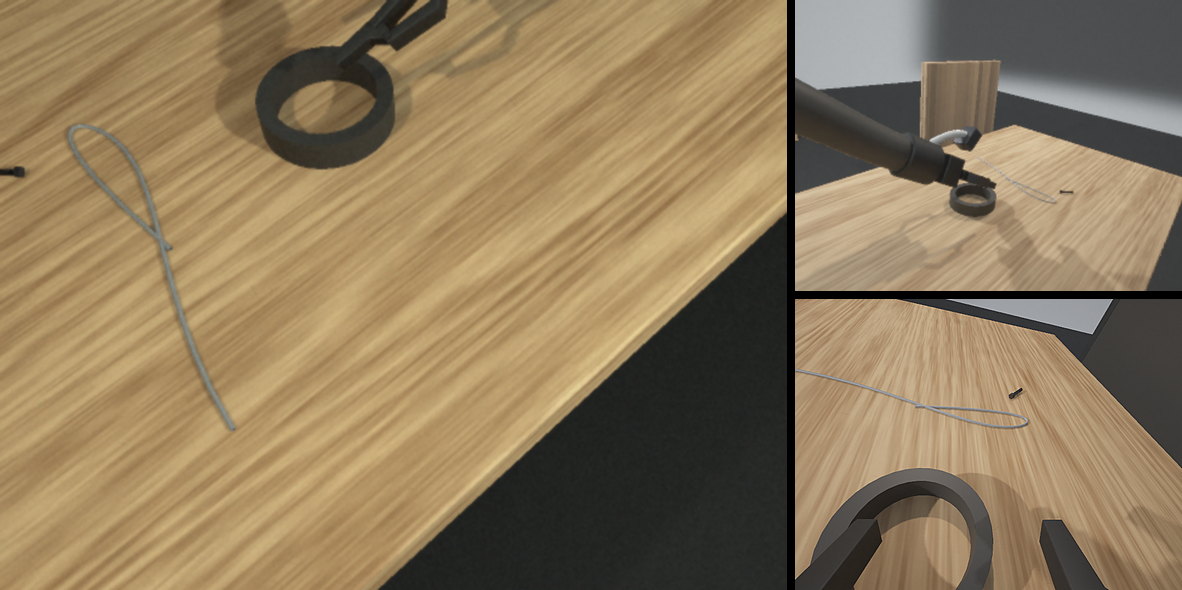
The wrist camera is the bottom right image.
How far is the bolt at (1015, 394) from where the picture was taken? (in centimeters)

About 28.1 cm from the camera.

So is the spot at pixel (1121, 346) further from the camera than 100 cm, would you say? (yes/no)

No.

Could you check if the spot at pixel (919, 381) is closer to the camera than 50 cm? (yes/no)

Yes.

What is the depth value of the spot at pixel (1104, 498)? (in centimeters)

It's roughly 19.4 cm from the lens.

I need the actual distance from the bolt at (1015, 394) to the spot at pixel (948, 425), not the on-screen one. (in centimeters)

Around 12.5 cm.

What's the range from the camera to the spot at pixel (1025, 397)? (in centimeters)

Looks like 29.1 cm.

